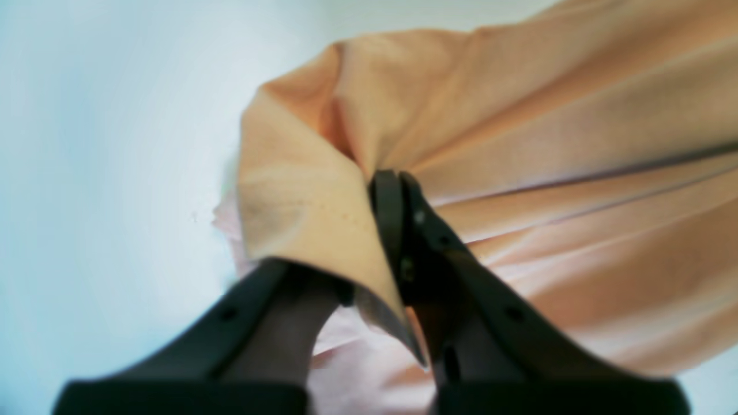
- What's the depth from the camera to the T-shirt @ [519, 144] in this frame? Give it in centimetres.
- 12 centimetres
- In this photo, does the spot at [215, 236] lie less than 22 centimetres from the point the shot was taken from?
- yes
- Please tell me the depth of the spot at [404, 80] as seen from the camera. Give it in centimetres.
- 13 centimetres
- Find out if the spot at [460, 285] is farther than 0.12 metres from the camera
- no
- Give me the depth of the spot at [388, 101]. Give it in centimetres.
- 13 centimetres
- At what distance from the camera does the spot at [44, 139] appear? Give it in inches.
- 8 inches
